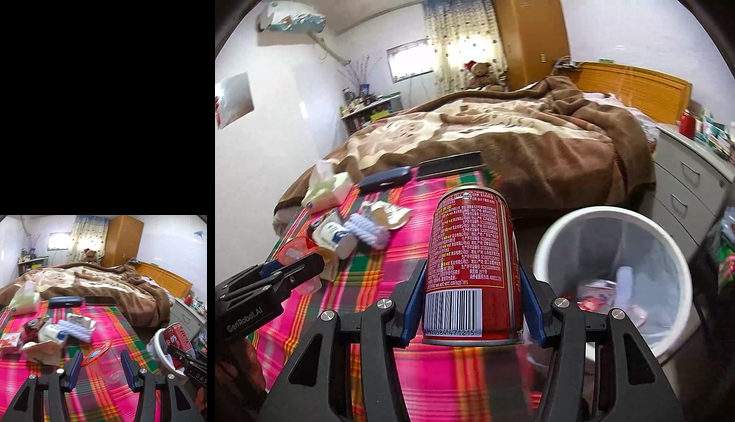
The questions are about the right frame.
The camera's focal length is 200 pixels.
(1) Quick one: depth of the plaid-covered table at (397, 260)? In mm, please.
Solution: Depth: 270 mm.
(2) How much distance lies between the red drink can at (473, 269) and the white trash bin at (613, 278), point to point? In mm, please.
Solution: About 360 mm, straight-line.
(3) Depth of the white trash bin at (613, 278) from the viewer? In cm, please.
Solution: 29.7 cm or so.
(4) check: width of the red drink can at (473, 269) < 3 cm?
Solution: No.
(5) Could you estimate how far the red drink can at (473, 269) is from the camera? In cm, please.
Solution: Estimated at 8.4 cm.
